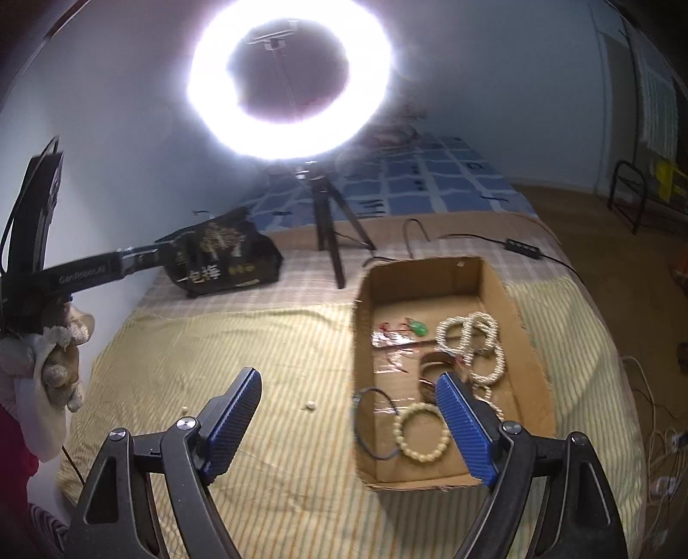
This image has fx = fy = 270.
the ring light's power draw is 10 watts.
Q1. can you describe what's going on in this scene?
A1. a gripper with blue pads is held over a surface covered in striped cloth, where an open cardboard box holds beaded jewelry and other small items. a lit ring light on a tripod stands behind it, next to a black bag. on the left, a gloved hand is next to a black device with an arm.

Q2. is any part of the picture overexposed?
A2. yes, around the glowing ring light

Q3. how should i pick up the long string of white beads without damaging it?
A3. grip it gently and lift slowly so the strand doesn't snag or snap.

Q4. Would you say the point near 275,361 sits under 60 cm away from the camera?
A4. Yep

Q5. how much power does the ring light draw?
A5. the ring light draws 10 watts.

